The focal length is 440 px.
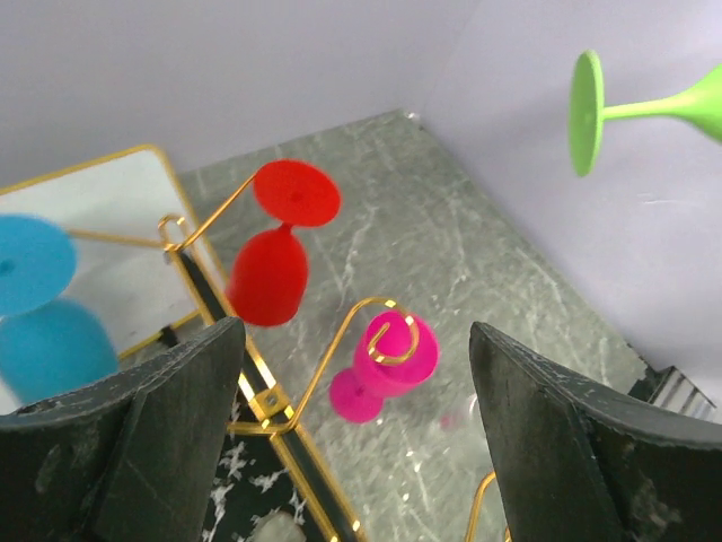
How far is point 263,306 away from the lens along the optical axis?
44.3cm

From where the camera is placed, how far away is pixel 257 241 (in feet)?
1.378

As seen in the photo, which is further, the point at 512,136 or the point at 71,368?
the point at 512,136

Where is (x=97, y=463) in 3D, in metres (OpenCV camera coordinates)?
(-0.044, 0.032, 0.074)

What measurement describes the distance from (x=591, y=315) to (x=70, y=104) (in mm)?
857

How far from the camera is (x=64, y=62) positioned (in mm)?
456

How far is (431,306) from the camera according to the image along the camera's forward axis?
704mm

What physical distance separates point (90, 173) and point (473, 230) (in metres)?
0.614

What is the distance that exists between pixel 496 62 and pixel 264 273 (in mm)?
649

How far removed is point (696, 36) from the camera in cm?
58.8

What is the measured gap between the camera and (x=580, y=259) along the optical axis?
33.16 inches

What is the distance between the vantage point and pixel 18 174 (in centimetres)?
52.1

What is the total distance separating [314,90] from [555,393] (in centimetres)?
73.6

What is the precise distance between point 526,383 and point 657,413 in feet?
0.096

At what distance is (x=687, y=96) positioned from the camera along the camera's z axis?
254 millimetres

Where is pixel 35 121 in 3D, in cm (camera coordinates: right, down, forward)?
(-36.1, -16.9, 48.6)

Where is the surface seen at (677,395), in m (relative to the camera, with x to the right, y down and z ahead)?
(0.552, 0.212, 0.760)

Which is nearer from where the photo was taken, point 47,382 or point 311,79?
point 47,382

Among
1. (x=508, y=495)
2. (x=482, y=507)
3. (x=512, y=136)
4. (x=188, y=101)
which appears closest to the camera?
(x=508, y=495)

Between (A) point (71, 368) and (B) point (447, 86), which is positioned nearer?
(A) point (71, 368)

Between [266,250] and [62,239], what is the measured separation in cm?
16.9

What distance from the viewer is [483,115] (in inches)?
34.37

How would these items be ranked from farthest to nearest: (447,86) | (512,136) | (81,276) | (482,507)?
(447,86), (512,136), (482,507), (81,276)
